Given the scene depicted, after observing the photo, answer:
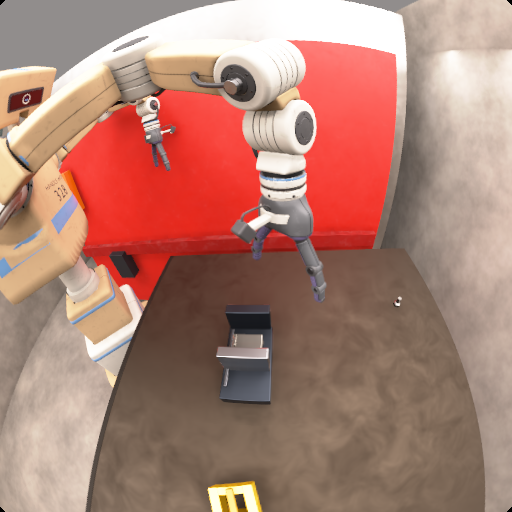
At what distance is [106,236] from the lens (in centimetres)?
105.0

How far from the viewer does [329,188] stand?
816 mm

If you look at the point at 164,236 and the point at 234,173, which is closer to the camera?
the point at 234,173

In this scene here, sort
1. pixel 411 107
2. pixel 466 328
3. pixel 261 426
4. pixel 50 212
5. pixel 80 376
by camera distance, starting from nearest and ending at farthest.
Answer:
pixel 261 426 < pixel 50 212 < pixel 466 328 < pixel 411 107 < pixel 80 376

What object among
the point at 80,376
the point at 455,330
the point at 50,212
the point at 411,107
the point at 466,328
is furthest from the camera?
the point at 80,376

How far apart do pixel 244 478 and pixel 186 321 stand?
0.33m

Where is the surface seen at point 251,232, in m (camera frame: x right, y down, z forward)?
(-0.005, -0.028, 0.252)

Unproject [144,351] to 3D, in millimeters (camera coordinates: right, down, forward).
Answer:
(-232, 199, 378)

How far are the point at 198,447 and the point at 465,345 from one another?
46.36 inches

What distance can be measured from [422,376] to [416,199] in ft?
4.10

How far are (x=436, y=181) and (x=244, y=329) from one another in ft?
4.15

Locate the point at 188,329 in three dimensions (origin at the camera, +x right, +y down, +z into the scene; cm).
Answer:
(-14.1, 15.4, 41.9)

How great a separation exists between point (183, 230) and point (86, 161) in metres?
0.63

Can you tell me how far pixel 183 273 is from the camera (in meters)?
0.55

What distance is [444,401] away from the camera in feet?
0.71

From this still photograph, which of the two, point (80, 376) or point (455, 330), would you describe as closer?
point (455, 330)

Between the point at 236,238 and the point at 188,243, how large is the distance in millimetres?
242

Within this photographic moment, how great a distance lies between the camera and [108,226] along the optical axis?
39.47 inches

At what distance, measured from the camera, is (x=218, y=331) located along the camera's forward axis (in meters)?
0.41

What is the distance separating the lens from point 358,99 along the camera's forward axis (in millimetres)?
569

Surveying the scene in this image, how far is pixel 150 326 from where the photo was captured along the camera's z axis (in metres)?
0.43

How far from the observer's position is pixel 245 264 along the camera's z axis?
0.56 m

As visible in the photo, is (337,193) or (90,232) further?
(90,232)
